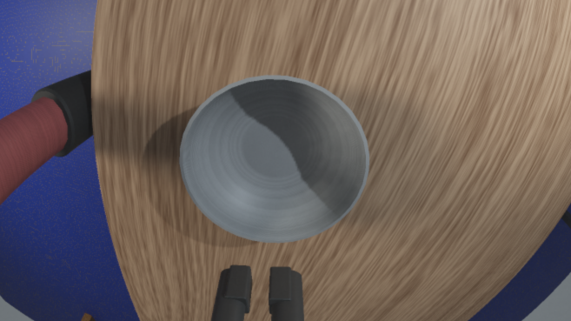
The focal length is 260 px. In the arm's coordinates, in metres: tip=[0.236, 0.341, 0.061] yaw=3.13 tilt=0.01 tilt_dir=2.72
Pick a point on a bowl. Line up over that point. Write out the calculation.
Bowl: at (274, 158)
Where the gripper would land: (272, 143)
Gap right in the picture ≈ 0.001 m
Gap up in the picture ≈ -0.016 m
Picture right, in the arm's axes = (cos(yaw), sin(yaw)) = (cos(3.13), sin(3.13)) = (-1.000, 0.012)
Picture up, in the arm's axes = (-sin(yaw), cos(yaw)) = (-0.012, -1.000)
Move = gap right * picture right + gap up * picture up = 0.001 * (-1.000, 0.012) + (-0.016) * (-0.012, -1.000) = (-0.001, 0.016) m
Goal = tip + move = (0.236, 0.341) + (-0.001, 0.016) = (0.235, 0.357) m
Distance to move = sqrt((-0.001)^2 + 0.016^2) = 0.016 m
Already lined up (within 0.02 m)? 0.016 < 0.02, so yes
